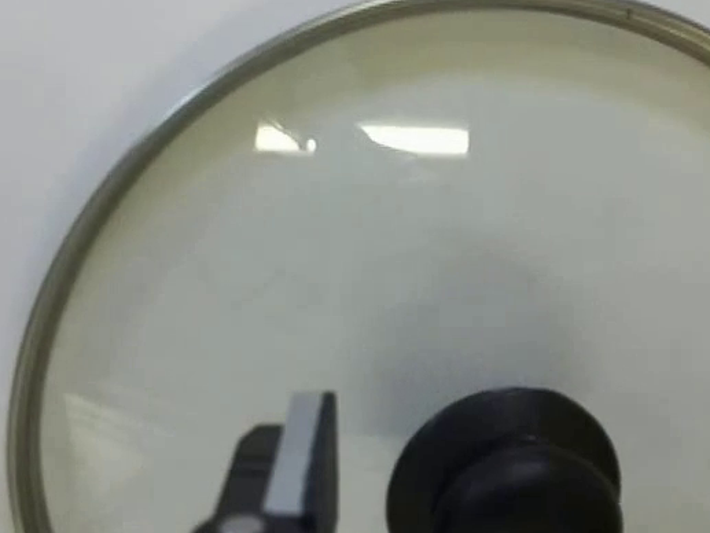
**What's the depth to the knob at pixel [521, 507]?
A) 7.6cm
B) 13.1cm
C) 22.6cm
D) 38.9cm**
C) 22.6cm

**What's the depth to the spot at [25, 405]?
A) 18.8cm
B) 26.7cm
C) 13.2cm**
B) 26.7cm

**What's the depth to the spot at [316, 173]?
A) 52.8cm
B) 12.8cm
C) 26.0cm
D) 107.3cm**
C) 26.0cm

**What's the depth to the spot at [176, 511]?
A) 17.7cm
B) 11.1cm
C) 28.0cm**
C) 28.0cm

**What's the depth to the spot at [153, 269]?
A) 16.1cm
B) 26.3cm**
B) 26.3cm

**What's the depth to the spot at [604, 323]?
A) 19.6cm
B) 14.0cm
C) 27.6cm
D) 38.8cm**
C) 27.6cm

